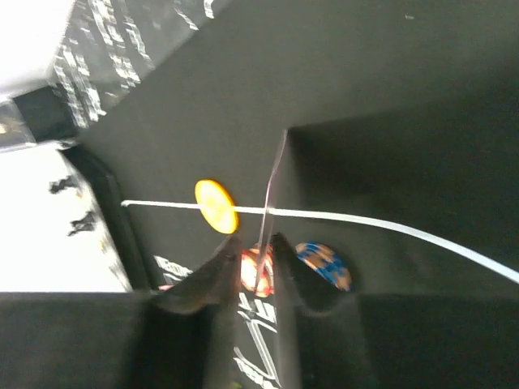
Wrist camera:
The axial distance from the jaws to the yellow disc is 8.2 cm.
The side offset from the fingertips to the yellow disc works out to 3.3 cm left.
